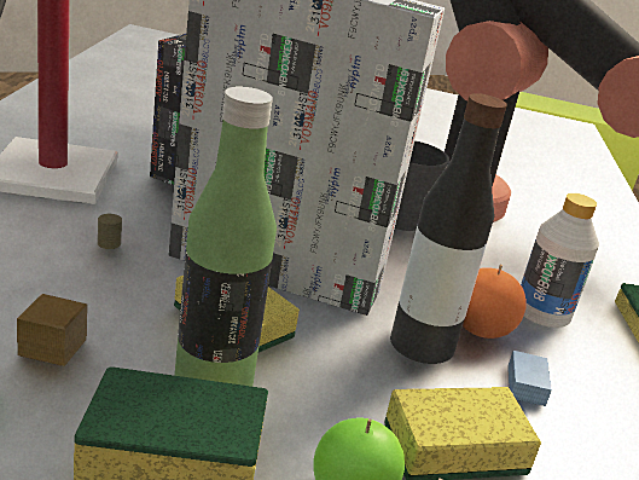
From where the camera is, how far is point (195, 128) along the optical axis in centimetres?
69.6

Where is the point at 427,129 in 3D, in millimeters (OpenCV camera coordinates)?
(169, -174, 1217)

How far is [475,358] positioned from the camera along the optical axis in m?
0.689

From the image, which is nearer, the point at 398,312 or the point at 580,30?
the point at 398,312

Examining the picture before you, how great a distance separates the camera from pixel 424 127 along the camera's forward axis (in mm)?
1226

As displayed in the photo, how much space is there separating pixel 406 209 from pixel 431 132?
1.212ft

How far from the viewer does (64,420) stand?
553 millimetres

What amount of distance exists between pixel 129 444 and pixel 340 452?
0.421 ft

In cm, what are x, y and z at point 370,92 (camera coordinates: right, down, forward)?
(4.1, -12.0, 63.3)

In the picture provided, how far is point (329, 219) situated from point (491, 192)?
15.2cm

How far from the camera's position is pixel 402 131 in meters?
0.638

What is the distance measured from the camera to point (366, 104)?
63.8 centimetres

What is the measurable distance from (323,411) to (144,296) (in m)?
0.201

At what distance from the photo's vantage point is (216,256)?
1.729ft

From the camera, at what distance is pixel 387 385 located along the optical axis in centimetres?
63.7

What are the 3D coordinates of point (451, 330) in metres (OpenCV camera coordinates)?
(0.113, 0.078, 0.660)

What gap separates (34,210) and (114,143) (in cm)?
19.9

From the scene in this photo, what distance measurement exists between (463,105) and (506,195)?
12.6cm

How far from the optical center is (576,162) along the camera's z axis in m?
1.203
